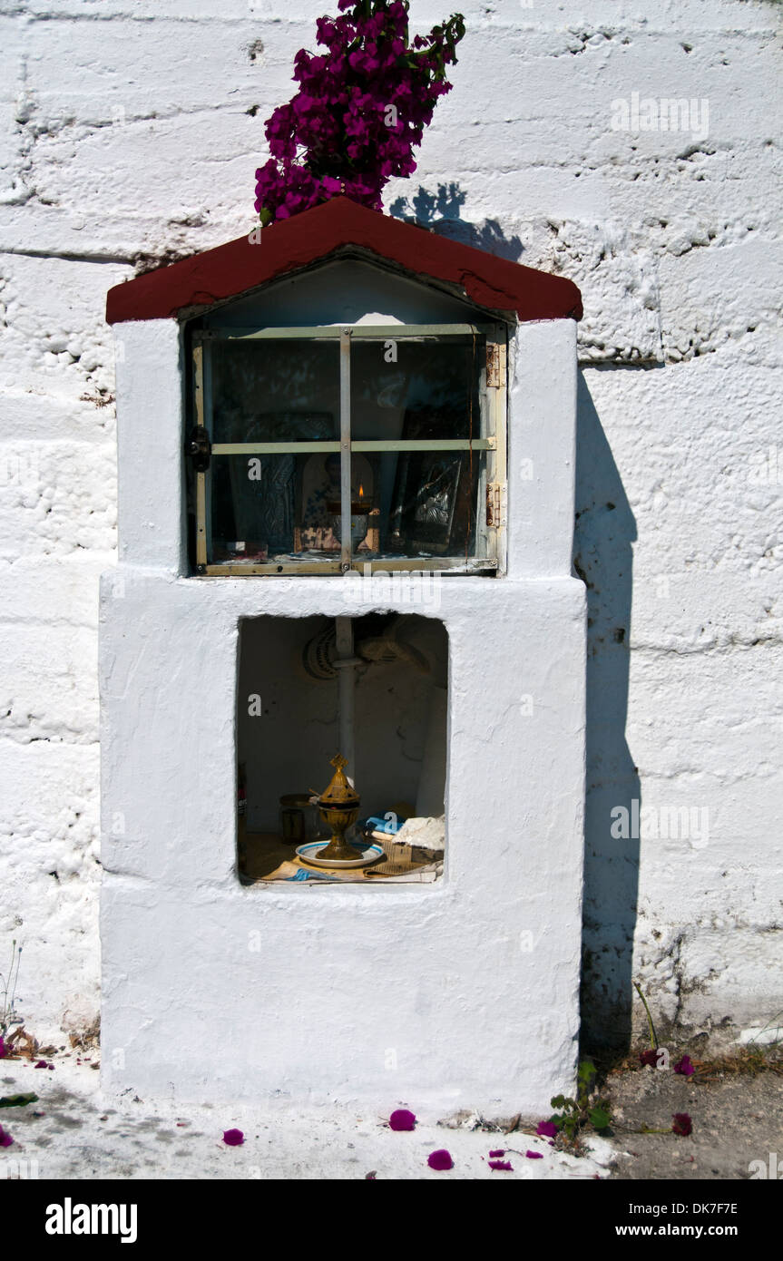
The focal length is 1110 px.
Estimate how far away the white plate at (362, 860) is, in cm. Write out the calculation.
Edges: (296, 850), (384, 855)
Real size ≈ 27.9 cm
Apparent size = √((384 − 296)² + (855 − 850)²) = 88 px
Depth = focal length × real size / apparent size = 1110 × 27.9 / 88 = 351.9 cm
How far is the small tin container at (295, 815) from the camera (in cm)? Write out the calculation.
Edges: (297, 793), (297, 845)
Real size ≈ 17.7 cm
Apparent size = 845 − 793 = 52 px
Depth = focal length × real size / apparent size = 1110 × 17.7 / 52 = 377.8 cm
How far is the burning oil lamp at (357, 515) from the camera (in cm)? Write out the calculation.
Edges: (353, 489), (353, 551)
Real size ≈ 18.9 cm
Apparent size = 551 − 489 = 62 px
Depth = focal length × real size / apparent size = 1110 × 18.9 / 62 = 338.4 cm
